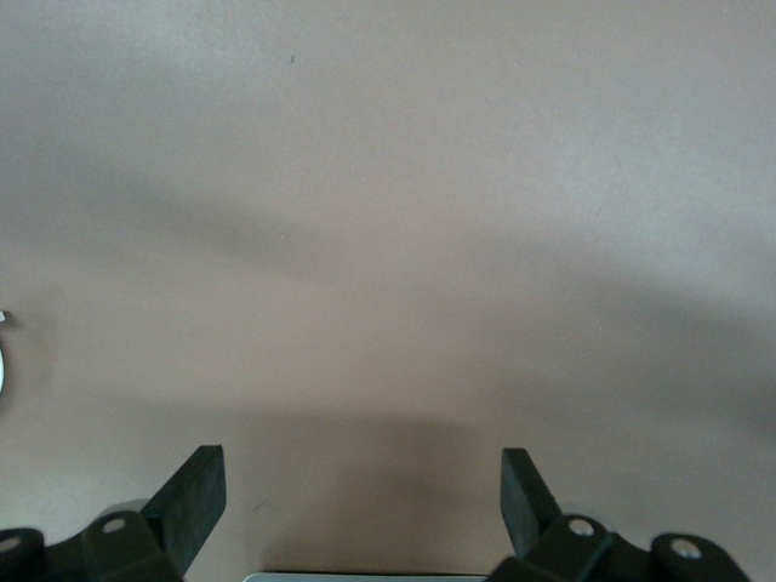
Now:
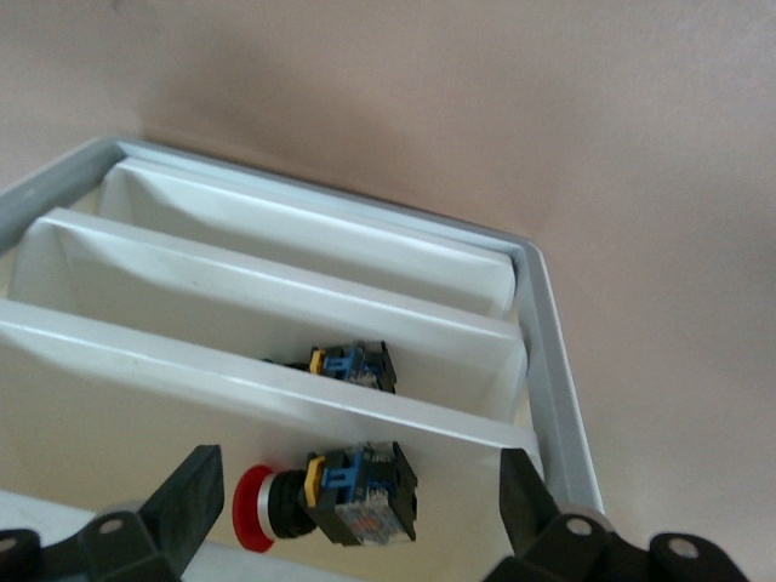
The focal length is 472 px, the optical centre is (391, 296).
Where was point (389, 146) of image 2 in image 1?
[424, 546]
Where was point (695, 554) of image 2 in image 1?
on the gripper
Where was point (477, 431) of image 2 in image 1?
out of view
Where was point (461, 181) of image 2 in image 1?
[471, 554]
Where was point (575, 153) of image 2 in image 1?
hidden
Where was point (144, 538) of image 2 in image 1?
on the gripper
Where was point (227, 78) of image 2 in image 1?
[321, 531]
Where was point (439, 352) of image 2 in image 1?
out of view
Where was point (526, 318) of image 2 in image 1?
out of view
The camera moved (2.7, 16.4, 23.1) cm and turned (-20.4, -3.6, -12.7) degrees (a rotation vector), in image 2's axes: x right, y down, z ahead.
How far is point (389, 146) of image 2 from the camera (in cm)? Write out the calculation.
Match in image 1: (424, 546)
Lens distortion: small
Without the rotation = (424, 546) rotated by (20.4, 3.6, 12.7) degrees = (416, 364)
Shift in y = 364 - 146 = 218 px
Pixels from centre = 364 - 296 = 68 px
Depth = (focal length · move down - pixels from centre · move ahead) / shift = (472 · 16.4 - 68 · 23.1) / 218 = (7740.8 - 1570.8) / 218 = 6170 / 218 = 28.3 cm
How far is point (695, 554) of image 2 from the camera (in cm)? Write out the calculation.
Match in image 1: it moves with the camera, so can't triangulate
Depth ≈ 9.3 cm
